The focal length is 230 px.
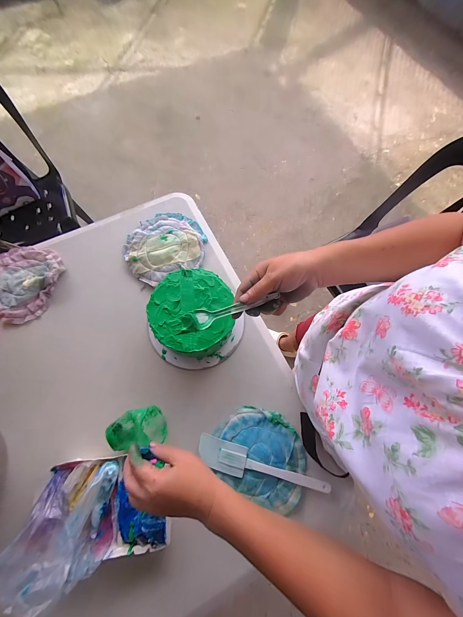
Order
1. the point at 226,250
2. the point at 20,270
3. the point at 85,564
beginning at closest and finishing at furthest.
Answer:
the point at 85,564
the point at 20,270
the point at 226,250

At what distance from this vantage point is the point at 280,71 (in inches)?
75.35

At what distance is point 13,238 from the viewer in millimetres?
898

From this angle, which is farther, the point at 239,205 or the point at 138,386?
the point at 239,205

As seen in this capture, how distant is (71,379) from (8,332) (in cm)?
15.4

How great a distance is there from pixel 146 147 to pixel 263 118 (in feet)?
2.706

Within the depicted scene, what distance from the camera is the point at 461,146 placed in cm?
64.4

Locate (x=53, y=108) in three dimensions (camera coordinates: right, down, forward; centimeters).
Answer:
(-105.6, -118.7, 139.1)

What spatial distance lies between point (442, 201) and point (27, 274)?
85.53 inches

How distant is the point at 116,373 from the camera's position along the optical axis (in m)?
0.475

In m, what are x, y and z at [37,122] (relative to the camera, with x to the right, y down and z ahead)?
(-1.113, -1.067, 1.345)

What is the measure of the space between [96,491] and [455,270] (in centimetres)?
52.6

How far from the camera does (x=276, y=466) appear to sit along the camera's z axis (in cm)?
40.2

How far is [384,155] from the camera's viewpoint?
1.604 m

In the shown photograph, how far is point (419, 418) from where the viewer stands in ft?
0.577

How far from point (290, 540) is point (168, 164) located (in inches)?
73.24

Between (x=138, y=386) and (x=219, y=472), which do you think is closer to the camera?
(x=219, y=472)

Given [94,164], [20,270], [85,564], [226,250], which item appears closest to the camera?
[85,564]

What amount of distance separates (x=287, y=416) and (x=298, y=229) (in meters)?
1.219

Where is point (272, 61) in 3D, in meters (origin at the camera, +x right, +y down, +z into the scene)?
(0.335, -2.004, 1.897)

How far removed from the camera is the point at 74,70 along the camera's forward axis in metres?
1.705

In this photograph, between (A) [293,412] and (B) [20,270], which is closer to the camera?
(A) [293,412]

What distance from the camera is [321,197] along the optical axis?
1.472 metres
